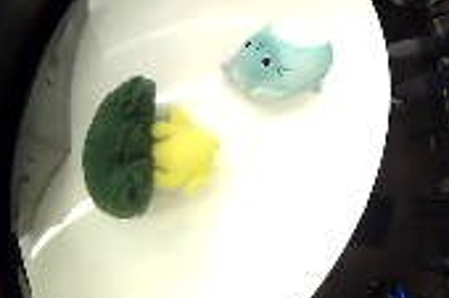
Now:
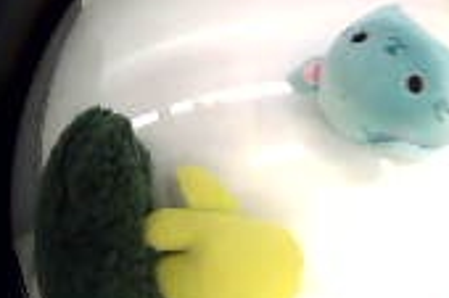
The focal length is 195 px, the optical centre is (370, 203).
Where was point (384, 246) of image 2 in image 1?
[275, 159]
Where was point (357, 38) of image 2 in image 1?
[248, 44]
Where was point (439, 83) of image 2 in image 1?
[278, 58]
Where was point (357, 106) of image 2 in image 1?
[243, 75]
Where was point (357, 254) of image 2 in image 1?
[256, 161]
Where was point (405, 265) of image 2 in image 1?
[292, 175]
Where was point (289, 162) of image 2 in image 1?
[220, 108]
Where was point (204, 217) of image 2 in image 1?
[177, 125]
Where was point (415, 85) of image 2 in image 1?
[266, 62]
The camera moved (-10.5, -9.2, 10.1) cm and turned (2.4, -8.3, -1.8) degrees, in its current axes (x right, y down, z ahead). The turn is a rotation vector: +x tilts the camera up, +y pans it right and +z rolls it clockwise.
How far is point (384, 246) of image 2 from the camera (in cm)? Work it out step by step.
Match in image 1: (275, 159)
Lens distortion: too large to triangulate
Depth ≈ 16.9 cm
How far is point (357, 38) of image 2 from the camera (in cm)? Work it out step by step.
Match in image 1: (248, 44)
Lens distortion: too large to triangulate
Depth ≈ 8.6 cm
